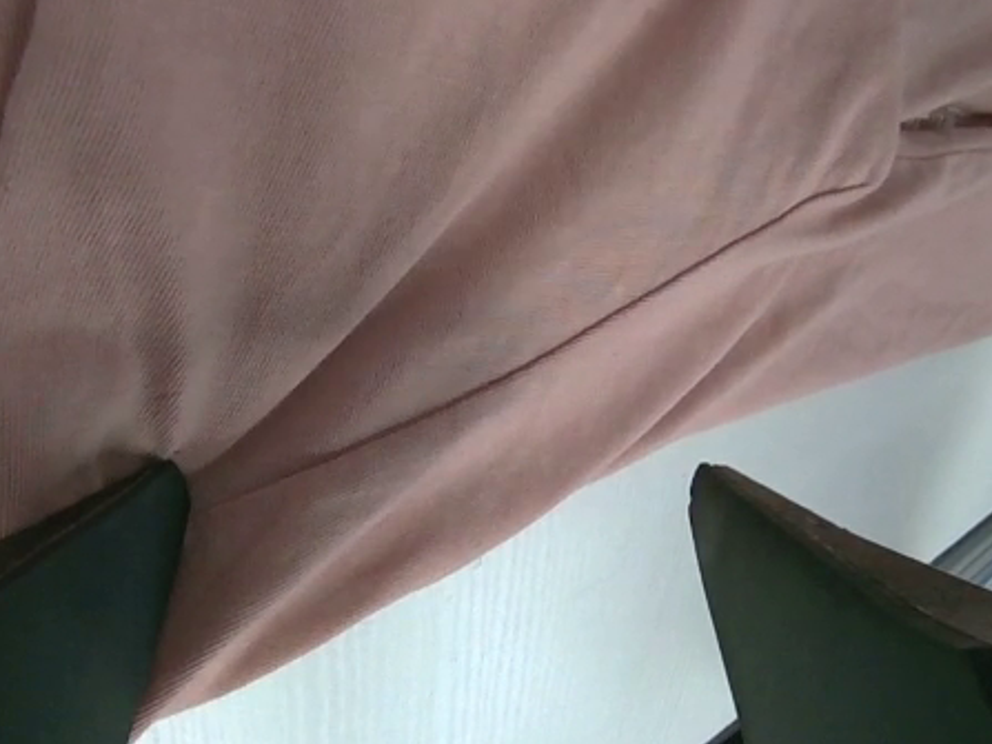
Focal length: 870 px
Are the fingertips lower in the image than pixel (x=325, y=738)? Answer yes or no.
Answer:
No.
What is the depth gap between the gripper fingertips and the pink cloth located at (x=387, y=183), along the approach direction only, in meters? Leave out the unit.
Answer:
0.036
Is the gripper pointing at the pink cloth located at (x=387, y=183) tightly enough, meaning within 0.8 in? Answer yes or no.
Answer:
No.
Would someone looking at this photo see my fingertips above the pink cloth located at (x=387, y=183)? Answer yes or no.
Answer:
No.
